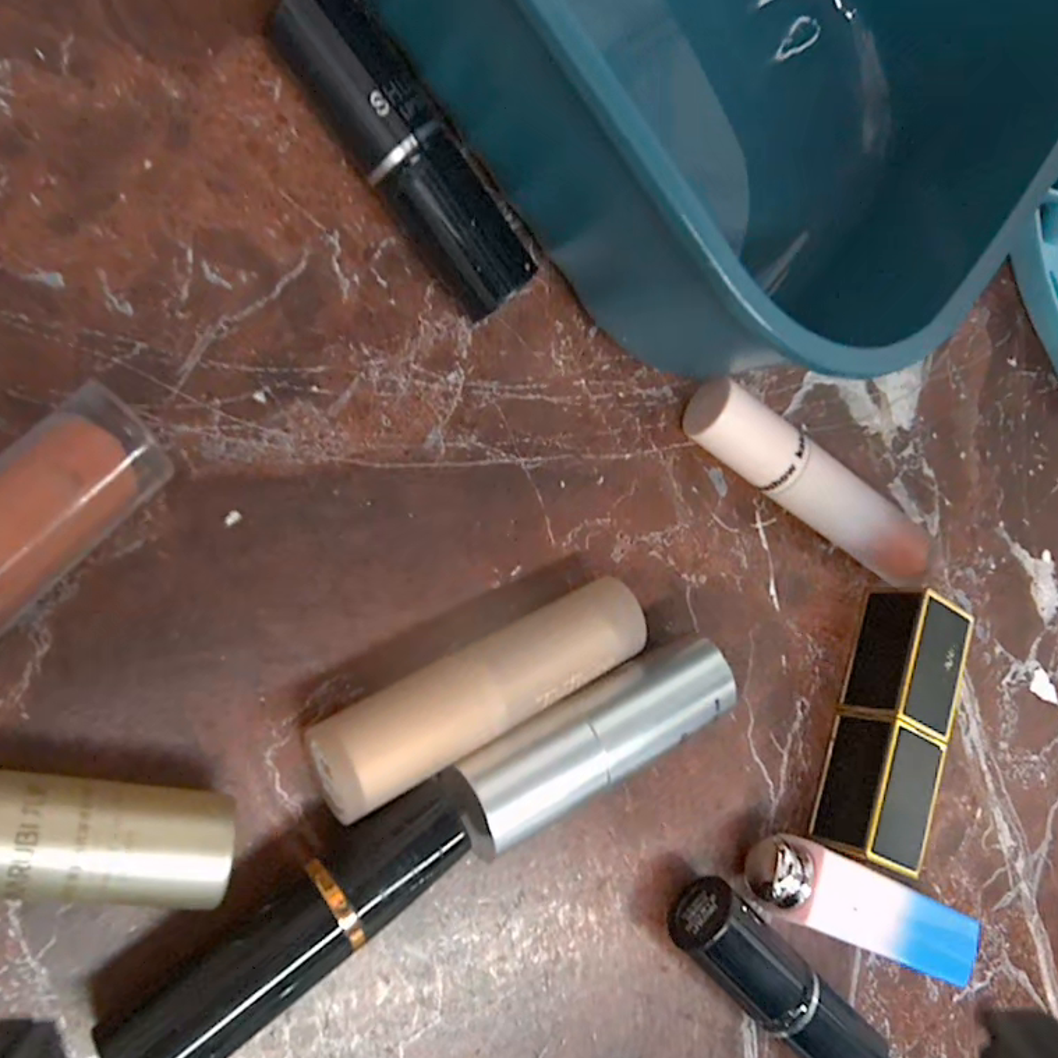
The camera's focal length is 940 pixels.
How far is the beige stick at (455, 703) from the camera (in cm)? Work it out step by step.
Actual span ≈ 8.4 cm
Edge pixels: (319, 780), (638, 602)
Span in the image = √((638 - 319)² + (780 - 602)²) = 365 px
Distance from the camera = focal length × actual span / span in the image = 940 × 8.4 / 365 = 21.6 cm
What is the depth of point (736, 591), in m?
0.268
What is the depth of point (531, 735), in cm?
21.3
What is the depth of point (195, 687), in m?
0.197
